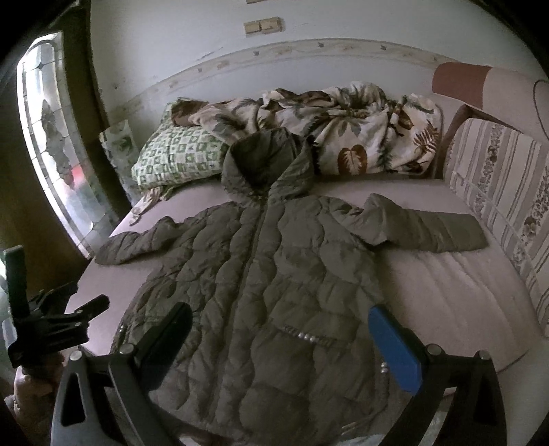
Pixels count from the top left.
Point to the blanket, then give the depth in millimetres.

(350, 127), 655 mm

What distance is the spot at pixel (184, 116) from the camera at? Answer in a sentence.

The distance from the camera to the spot at pixel (184, 116) is 745 mm.

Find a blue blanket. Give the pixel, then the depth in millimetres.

No blue blanket in view, so I can't say.

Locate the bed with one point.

(446, 295)

